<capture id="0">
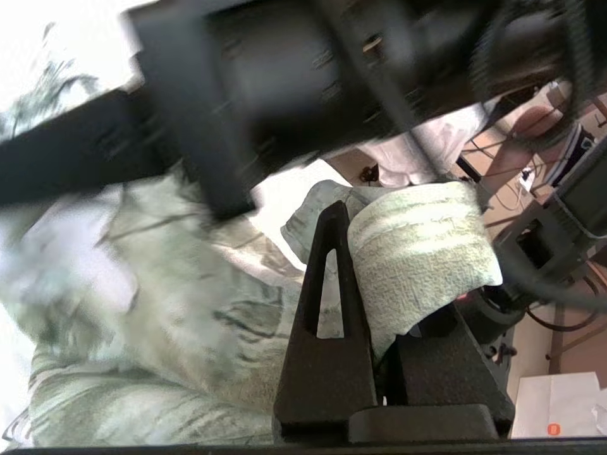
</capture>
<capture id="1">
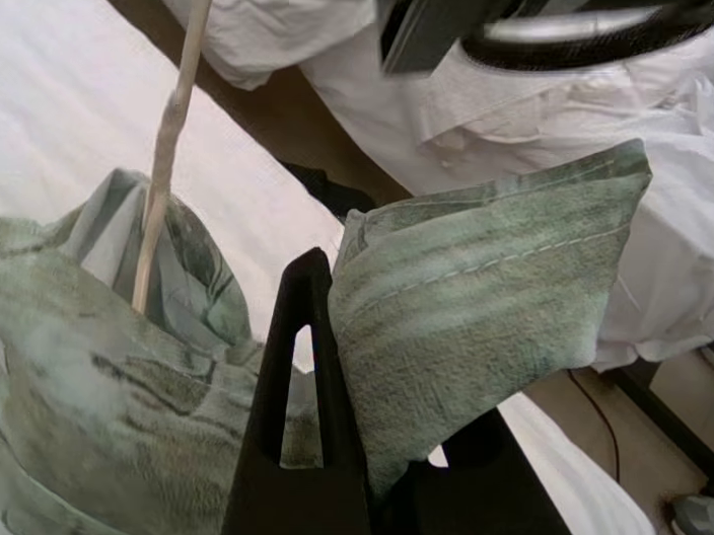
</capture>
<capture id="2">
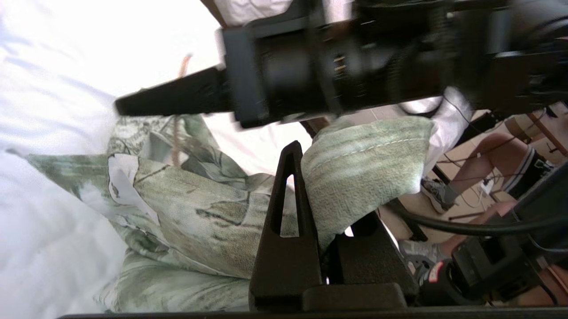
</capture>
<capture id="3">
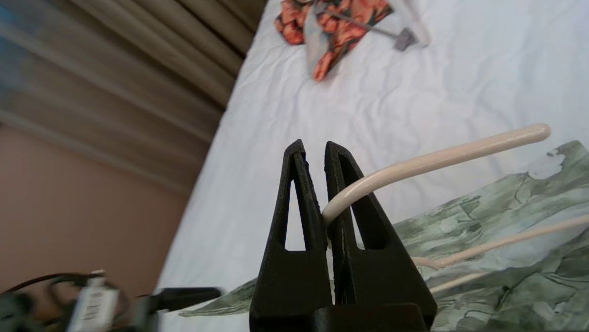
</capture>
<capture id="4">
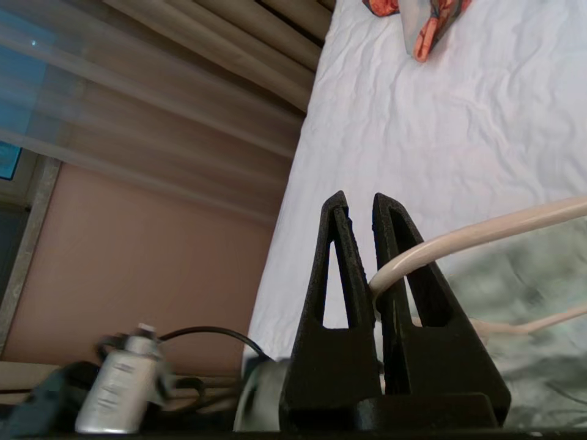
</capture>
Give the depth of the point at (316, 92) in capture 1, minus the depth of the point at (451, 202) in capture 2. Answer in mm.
-426 millimetres
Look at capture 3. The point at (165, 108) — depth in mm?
approx. 1418 millimetres
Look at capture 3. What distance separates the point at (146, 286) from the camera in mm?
approx. 1440 millimetres
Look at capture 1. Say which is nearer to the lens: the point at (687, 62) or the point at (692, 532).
the point at (687, 62)
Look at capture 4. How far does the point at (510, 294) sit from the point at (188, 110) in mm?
approx. 1222 millimetres
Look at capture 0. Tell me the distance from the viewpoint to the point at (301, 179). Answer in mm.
approx. 566 millimetres
